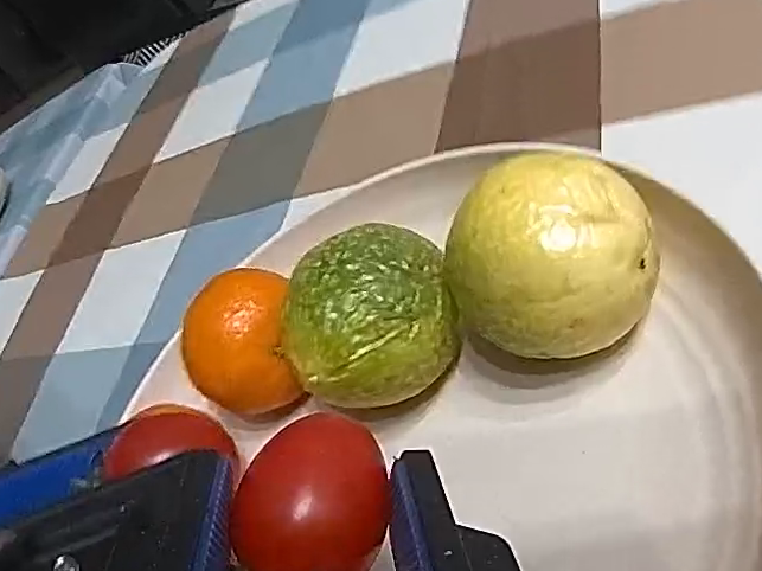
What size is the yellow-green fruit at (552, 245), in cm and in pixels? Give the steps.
Real size ~ 4.5 cm
Edge pixels: (552, 153), (552, 358)
Size in the image = 358 - 153 = 205 px
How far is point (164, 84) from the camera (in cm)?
49.1
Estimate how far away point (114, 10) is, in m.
2.013
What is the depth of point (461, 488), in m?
0.172
